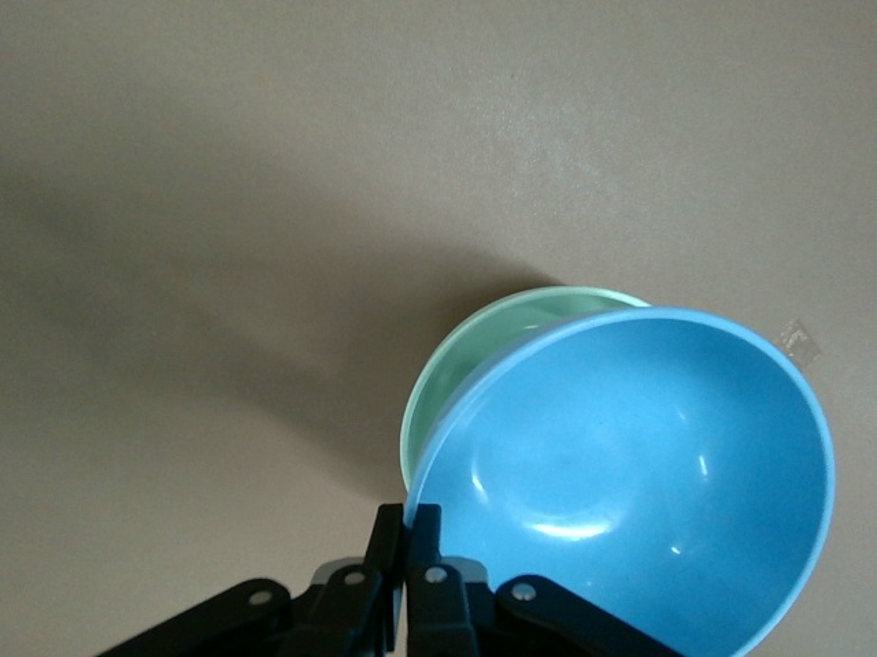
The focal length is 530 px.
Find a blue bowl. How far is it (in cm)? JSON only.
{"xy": [635, 457], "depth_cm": 17.6}
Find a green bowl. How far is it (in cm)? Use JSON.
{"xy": [518, 314], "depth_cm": 21.2}
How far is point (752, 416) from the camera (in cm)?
15.7
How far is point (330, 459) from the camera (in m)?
0.272
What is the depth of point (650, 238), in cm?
25.4
